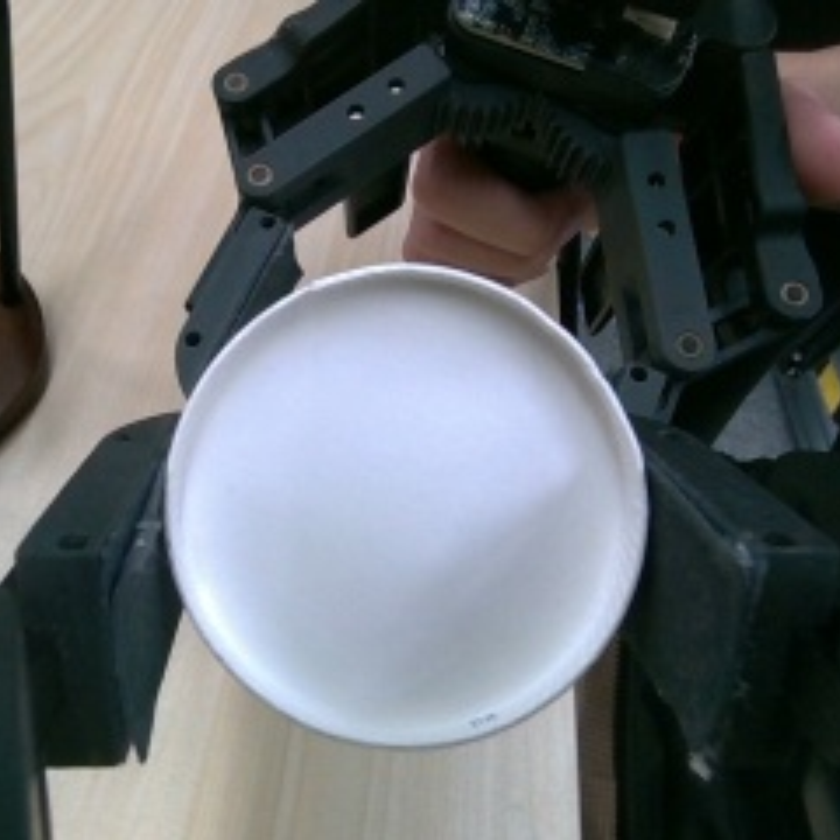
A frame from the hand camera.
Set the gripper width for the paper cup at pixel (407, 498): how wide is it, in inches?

About 2.0 in.

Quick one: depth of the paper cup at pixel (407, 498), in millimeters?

About 84 mm.

